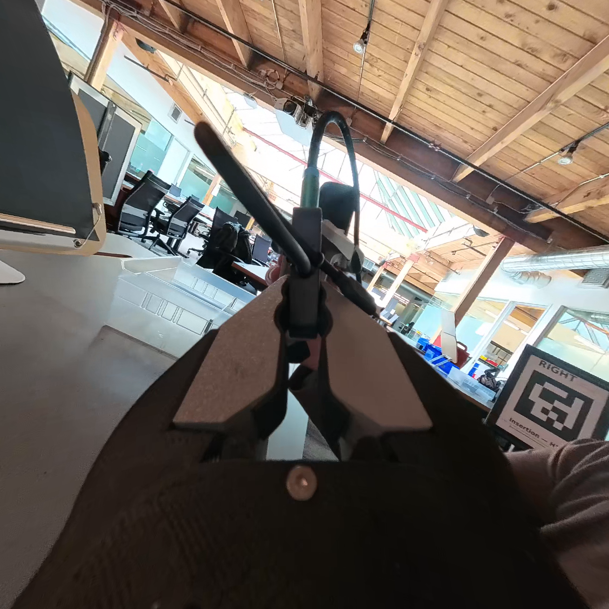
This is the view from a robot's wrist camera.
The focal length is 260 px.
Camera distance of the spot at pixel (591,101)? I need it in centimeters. 228 cm
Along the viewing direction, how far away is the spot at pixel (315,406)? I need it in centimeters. 33 cm
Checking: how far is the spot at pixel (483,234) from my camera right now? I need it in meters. 4.36 m
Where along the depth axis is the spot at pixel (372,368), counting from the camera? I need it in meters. 0.08 m
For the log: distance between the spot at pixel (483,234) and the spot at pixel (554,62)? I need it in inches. 100 in
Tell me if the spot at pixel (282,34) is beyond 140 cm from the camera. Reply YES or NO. YES
